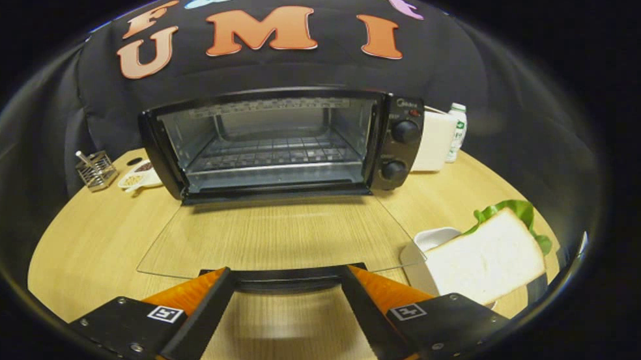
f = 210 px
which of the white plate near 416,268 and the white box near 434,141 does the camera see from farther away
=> the white box
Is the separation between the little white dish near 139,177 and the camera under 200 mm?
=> no
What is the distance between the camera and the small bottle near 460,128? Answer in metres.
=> 0.43 m
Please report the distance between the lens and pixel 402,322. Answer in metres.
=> 0.06 m
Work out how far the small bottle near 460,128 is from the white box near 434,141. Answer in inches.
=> 6 in
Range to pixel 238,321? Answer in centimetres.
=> 15 cm
